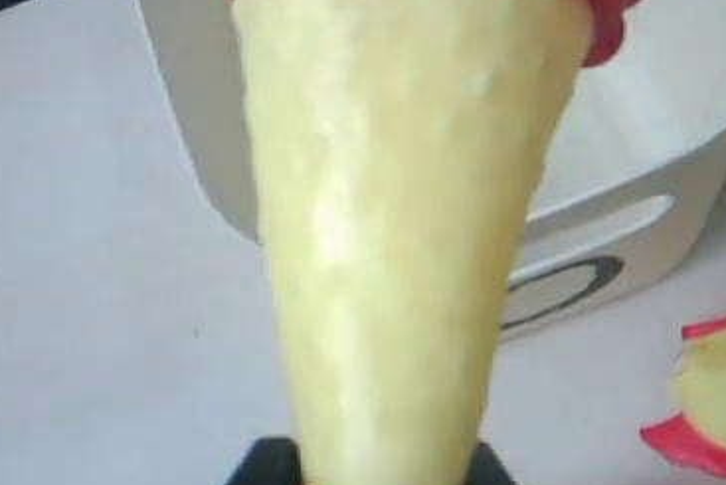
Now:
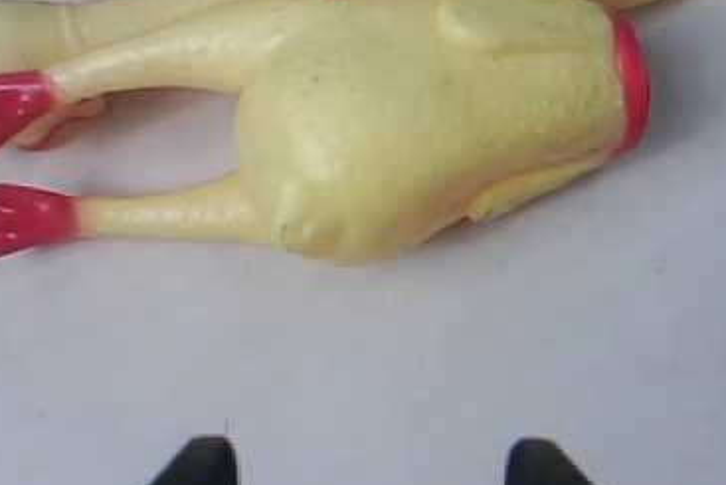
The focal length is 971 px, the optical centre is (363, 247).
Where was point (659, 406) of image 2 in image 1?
out of view
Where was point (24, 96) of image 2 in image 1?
out of view
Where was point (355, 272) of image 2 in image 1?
out of view
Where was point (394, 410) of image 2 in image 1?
out of view
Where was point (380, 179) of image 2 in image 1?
out of view
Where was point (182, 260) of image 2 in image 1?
out of view
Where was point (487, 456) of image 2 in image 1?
out of view
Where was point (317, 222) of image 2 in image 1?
out of view
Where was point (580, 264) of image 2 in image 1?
out of view
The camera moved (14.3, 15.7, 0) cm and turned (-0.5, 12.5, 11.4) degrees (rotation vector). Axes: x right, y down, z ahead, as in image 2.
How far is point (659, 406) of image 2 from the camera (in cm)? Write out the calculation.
Match in image 1: out of view, so can't triangulate
Depth by eye ≈ 31.8 cm
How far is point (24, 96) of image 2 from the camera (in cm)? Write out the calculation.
Match in image 1: out of view, so can't triangulate
Depth by eye ≈ 30.9 cm
